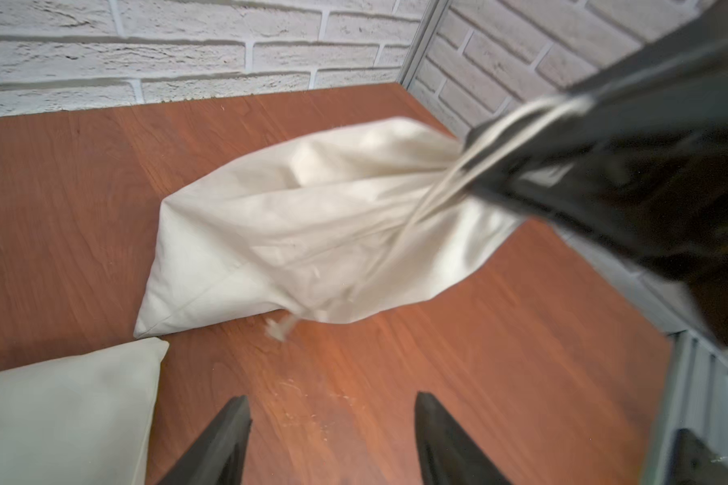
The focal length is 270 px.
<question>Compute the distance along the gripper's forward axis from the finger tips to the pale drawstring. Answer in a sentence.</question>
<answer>Moving straight along its axis, the tool tip reaches the level of the pale drawstring after 1.3 inches.</answer>
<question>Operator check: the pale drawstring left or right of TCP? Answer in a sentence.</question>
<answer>The pale drawstring lies to the gripper's right.</answer>
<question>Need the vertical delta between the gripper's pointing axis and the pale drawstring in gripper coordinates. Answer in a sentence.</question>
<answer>From the hand camera's perspective, the pale drawstring is offset from the gripper centerline by 3.4 inches up.</answer>
